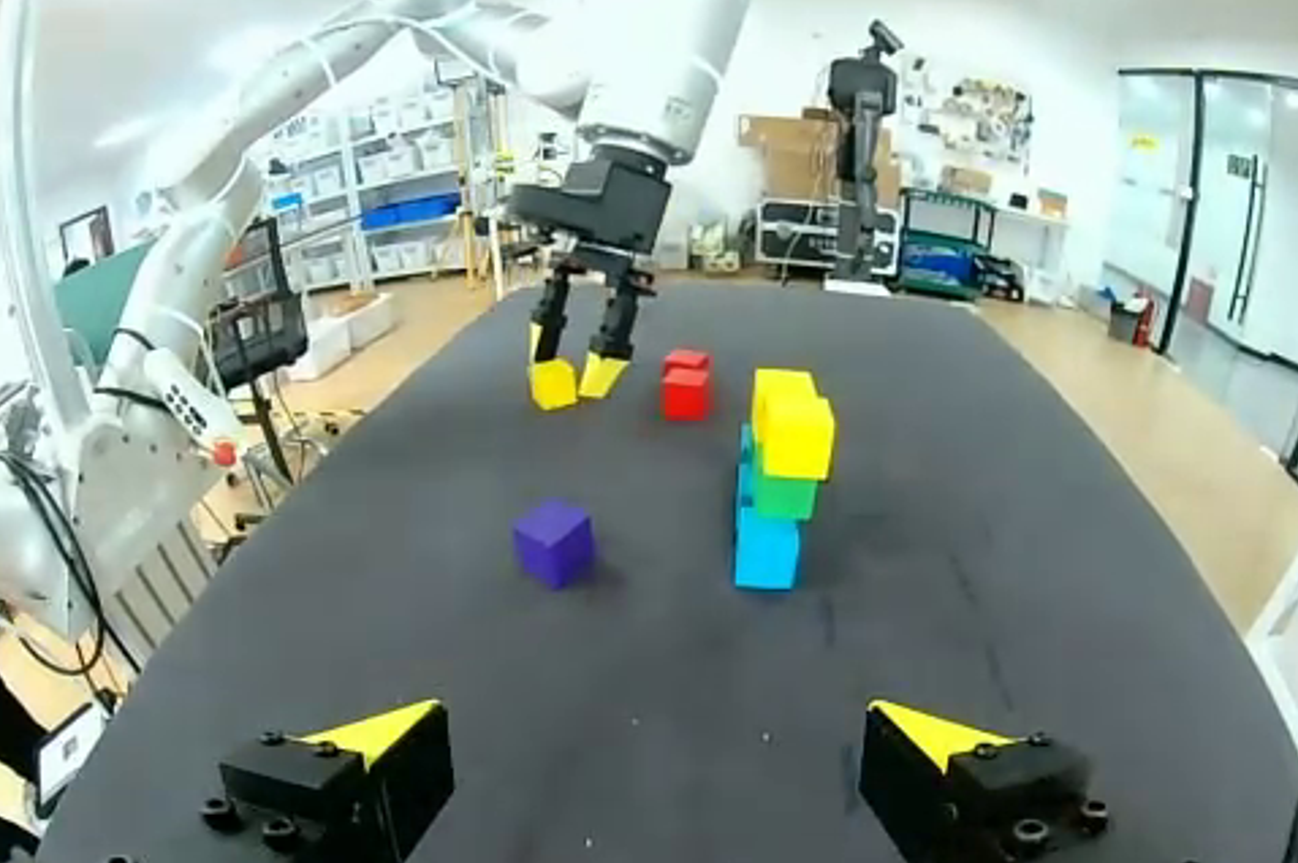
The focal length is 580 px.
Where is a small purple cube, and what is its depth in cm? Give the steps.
Position in the image: (555, 535)
Edges: (533, 512), (580, 572)
Span in pixels = sqrt((580 - 533)^2 + (572 - 512)^2) = 76 px
Physical span ≈ 3.9 cm
Depth = focal length * physical span / span in pixels = 580 * 3.9 / 76 = 29.8 cm
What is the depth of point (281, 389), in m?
2.520
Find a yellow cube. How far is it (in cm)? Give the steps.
Position in the image: (796, 449)
Edges: (796, 397), (796, 478)
Span in pixels = 478 - 397 = 81 px
Physical span ≈ 3.8 cm
Depth = focal length * physical span / span in pixels = 580 * 3.8 / 81 = 27.2 cm
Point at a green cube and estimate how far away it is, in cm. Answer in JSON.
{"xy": [783, 500], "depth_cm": 27.3}
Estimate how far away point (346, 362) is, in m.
2.733
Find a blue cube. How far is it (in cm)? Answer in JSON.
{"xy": [764, 557], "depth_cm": 28.6}
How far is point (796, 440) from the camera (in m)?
0.258
